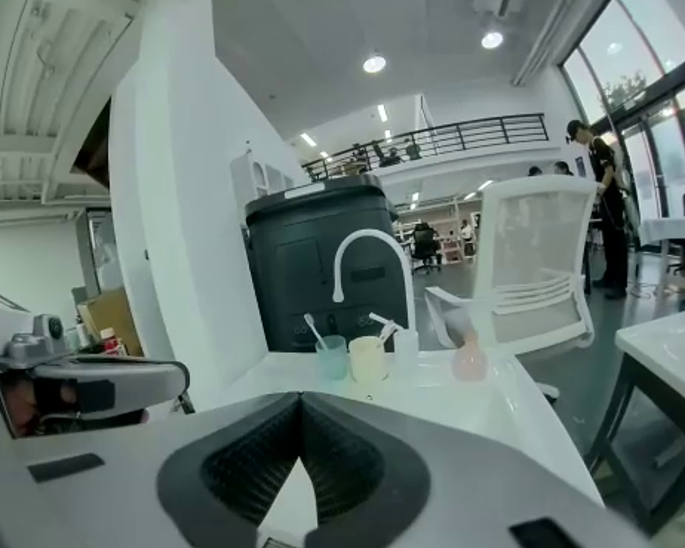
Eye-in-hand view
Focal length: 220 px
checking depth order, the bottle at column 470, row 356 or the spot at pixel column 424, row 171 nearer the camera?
the bottle at column 470, row 356
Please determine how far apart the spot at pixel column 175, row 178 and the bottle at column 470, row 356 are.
0.859 metres
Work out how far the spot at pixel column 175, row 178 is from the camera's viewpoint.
0.458 metres
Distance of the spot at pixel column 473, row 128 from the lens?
4.507 metres
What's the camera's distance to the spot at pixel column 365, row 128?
5.437 metres
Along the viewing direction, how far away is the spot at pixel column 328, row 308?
0.752 metres
